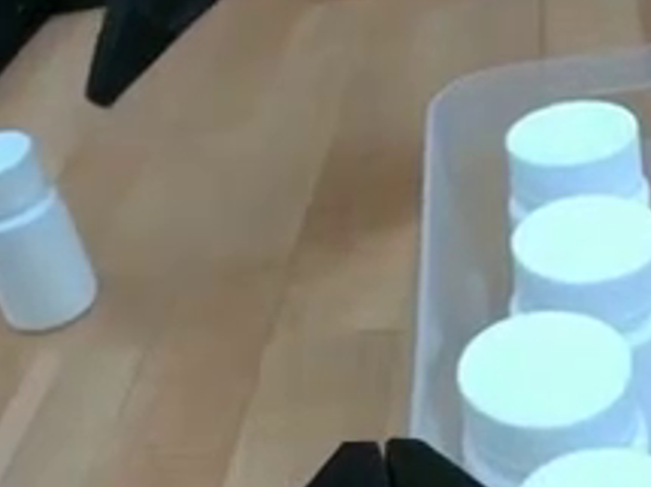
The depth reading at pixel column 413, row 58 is 51.9 cm.
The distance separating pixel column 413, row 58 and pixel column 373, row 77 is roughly 2.4 cm.
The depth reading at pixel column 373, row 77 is 51.2 cm.
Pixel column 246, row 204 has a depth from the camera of 43.5 cm.
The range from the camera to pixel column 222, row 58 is 57.2 cm.
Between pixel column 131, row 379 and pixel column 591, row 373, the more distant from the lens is pixel column 131, row 379.
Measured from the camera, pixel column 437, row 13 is 56.0 cm away.
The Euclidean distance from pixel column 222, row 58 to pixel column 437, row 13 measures 12.4 cm.
